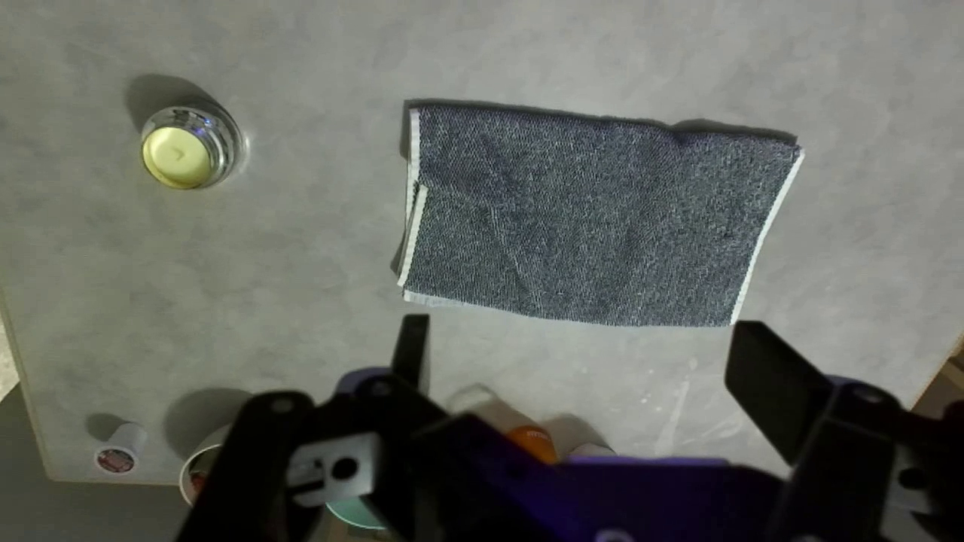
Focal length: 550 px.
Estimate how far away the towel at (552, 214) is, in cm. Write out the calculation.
Physical size: about 41.8 cm
Edges: (406, 202), (767, 232)
Size in pixels = sqrt((767 - 406)^2 + (232 - 202)^2) = 362 px
Distance from the camera = focal length * physical size / size in pixels = 550 * 41.8 / 362 = 63.5 cm
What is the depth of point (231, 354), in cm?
65.6
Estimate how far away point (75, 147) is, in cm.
52.1
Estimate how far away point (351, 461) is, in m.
0.113
